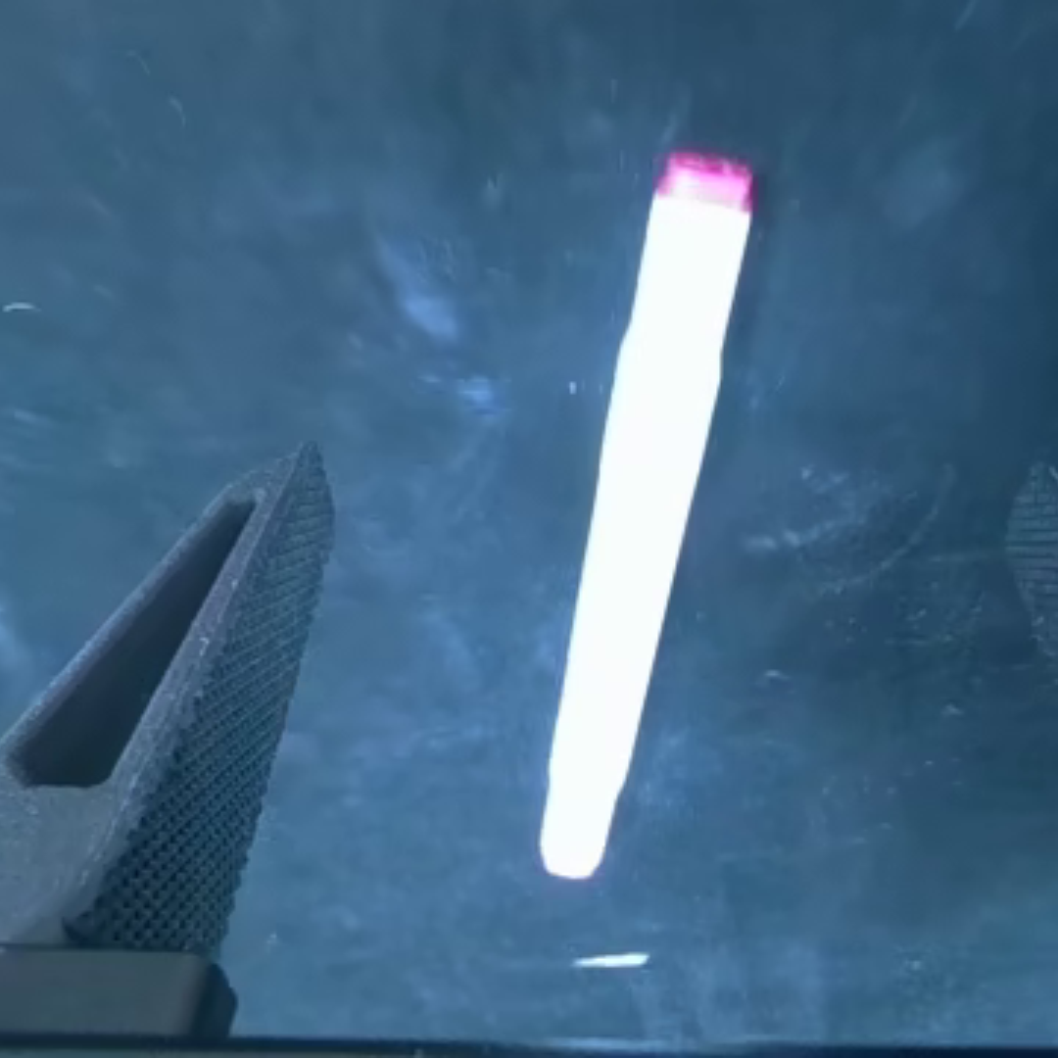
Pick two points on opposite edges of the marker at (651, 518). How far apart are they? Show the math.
Physical size ≈ 1.7 cm
Endpoints: (591, 506), (686, 526)
Size in the image = sqrt((686 - 591)^2 + (526 - 506)^2) = 97 px
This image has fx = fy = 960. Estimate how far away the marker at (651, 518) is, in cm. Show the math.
Distance from the camera = focal length * physical size / size in the image = 960 * 1.7 / 97 = 16.8 cm
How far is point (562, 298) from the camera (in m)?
0.156
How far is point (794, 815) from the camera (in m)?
0.220
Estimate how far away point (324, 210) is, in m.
0.149
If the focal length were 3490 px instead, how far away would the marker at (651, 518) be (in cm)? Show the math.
Distance from the camera = focal length * physical size / size in the image = 3490 * 1.7 / 97 = 61.2 cm
